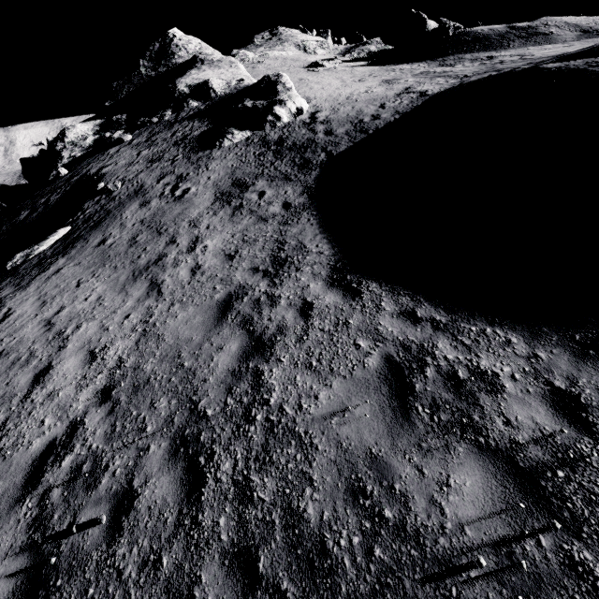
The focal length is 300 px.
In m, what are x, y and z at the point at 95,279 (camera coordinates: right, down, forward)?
(-6.47, -0.64, 9.52)

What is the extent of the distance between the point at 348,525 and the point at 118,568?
2.78 m

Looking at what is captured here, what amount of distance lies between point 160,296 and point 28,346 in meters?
3.30

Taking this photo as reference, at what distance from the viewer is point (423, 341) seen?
15.8 feet

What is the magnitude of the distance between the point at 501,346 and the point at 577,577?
101 inches

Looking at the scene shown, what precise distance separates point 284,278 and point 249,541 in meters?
4.94

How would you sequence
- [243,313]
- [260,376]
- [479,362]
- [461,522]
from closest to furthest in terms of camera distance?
[461,522], [479,362], [260,376], [243,313]

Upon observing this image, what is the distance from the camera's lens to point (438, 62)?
30.9 meters

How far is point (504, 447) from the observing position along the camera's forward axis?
3.42 m

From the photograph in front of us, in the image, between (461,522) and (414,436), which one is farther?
(414,436)

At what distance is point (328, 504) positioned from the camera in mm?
3447

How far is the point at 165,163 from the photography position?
1816cm

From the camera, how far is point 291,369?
4965 mm

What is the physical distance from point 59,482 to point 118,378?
1.84 metres

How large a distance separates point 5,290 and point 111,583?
37.0ft

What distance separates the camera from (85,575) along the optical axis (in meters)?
3.58

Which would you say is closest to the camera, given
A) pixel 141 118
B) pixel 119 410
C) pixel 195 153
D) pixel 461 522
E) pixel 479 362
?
pixel 461 522

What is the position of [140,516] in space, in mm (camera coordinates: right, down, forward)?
(-2064, 2819, 3896)

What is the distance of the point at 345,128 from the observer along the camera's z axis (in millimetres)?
15672

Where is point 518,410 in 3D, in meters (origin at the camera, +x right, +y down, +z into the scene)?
(2.70, 1.37, 3.69)

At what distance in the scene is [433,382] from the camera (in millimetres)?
4223

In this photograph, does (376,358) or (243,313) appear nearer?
(376,358)
